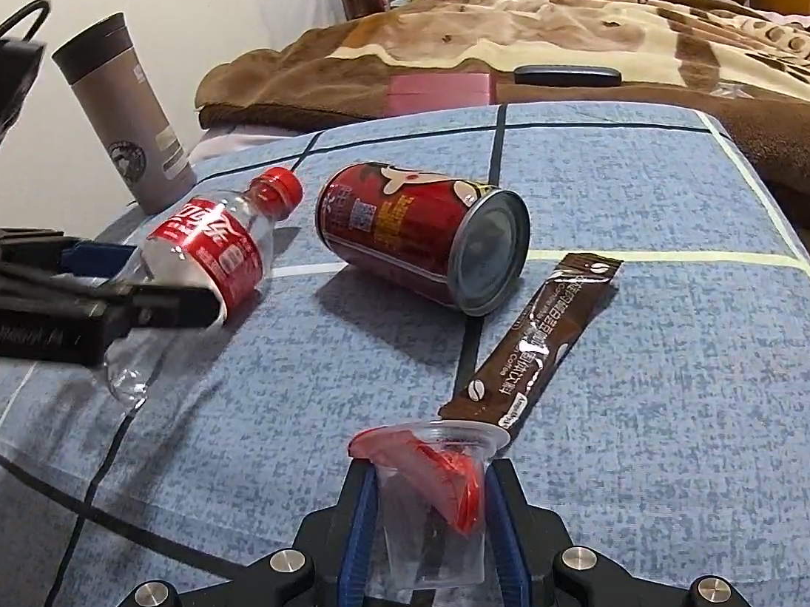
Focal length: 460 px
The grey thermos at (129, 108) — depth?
11.3 in or so.

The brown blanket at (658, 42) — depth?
22.2 in or so.

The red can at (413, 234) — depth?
6.3 in or so.

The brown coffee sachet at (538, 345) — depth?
6.2 in or so.

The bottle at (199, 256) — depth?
7.4 in or so.

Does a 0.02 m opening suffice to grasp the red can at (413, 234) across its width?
No.

